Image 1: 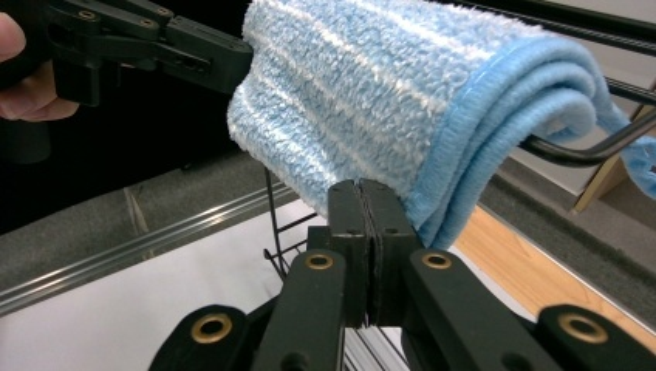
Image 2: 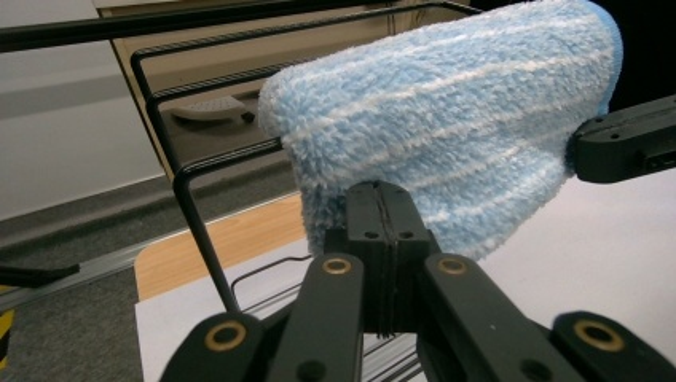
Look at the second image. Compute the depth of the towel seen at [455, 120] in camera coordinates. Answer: 12.4 cm
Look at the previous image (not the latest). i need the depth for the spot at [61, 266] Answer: 112.4 cm
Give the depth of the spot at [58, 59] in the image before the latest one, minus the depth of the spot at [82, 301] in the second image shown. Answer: -87.1 cm
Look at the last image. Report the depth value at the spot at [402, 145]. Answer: 12.2 cm
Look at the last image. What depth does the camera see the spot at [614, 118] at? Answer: 14.6 cm
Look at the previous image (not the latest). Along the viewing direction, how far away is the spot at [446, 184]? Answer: 9.2 cm
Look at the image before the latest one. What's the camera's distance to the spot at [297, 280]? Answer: 6.2 cm
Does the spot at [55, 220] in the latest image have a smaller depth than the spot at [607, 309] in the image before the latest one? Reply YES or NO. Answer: NO
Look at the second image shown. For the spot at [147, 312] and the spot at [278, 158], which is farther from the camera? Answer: the spot at [278, 158]
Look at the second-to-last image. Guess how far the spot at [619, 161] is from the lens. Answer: 111.6 cm
